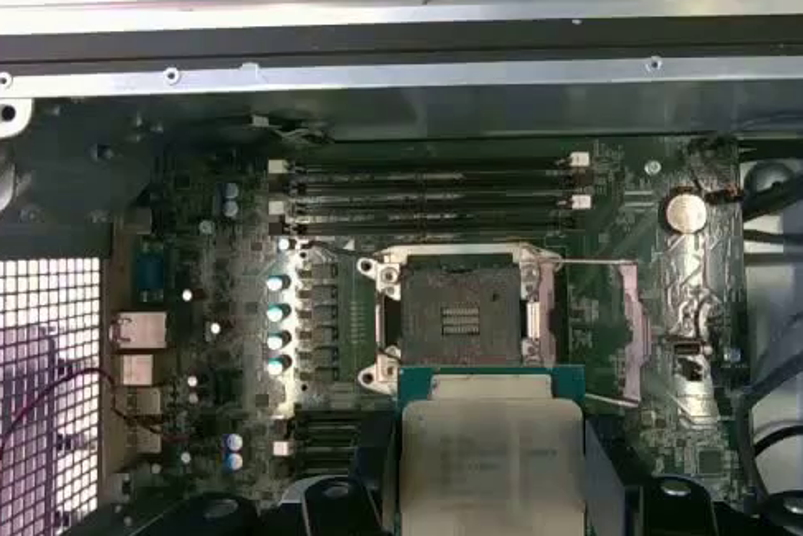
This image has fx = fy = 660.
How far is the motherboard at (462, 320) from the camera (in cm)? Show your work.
Actual size: about 30.0 cm
Edge pixels: (117, 322), (744, 320)
Size in pixels = sqrt((744 - 117)^2 + (322 - 320)^2) = 627 px
Distance = focal length * actual size / size in pixels = 660 * 30.0 / 627 = 31.6 cm
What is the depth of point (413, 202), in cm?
33.1
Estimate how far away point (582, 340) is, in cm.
32.5
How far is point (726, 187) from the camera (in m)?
0.328
